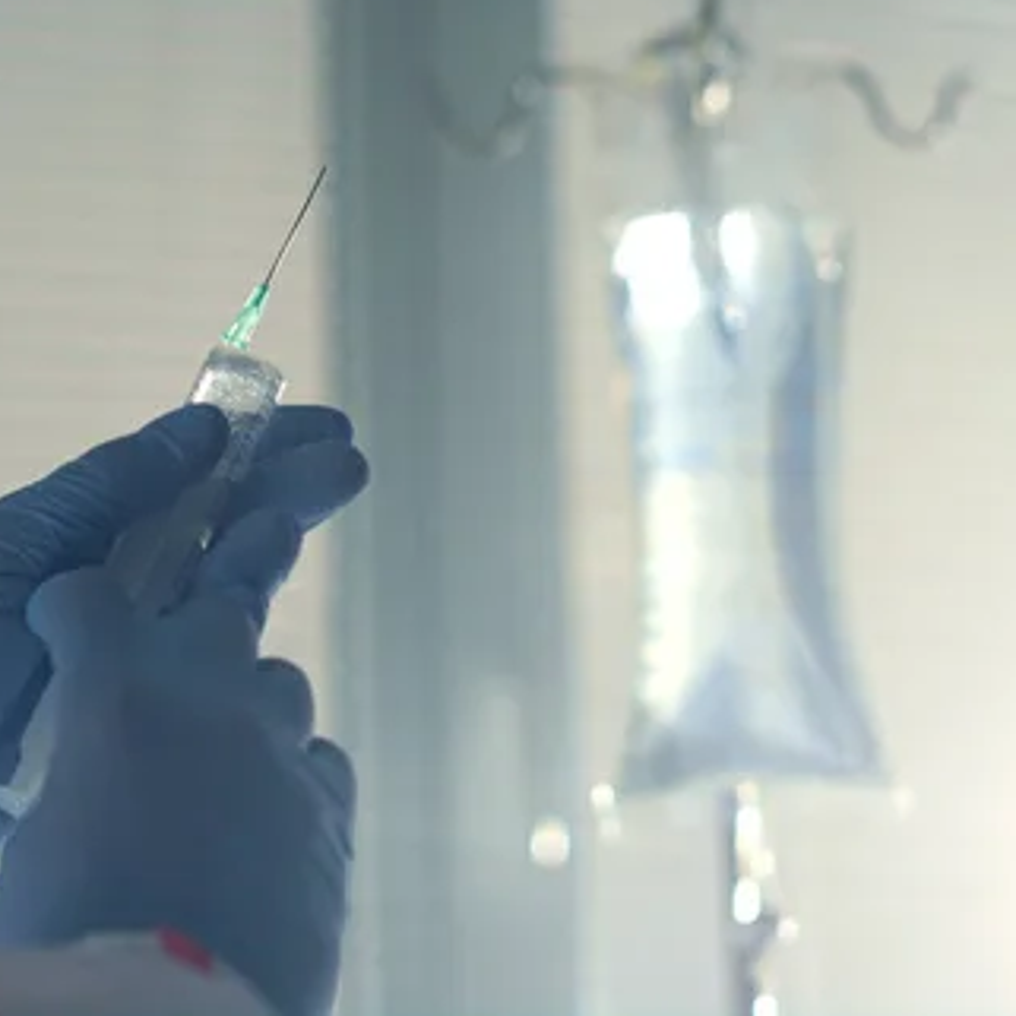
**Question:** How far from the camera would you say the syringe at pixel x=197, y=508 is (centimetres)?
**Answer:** about 77.5 cm

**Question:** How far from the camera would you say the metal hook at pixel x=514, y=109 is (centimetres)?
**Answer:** about 118.2 cm

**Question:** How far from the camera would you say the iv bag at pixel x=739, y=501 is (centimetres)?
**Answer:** about 109.0 cm

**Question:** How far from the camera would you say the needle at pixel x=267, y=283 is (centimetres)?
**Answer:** about 83.8 cm

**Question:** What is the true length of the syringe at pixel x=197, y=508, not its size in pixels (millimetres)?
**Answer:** about 194 mm

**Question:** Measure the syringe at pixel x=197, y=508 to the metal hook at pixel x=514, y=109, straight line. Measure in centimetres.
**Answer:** about 44.9 cm

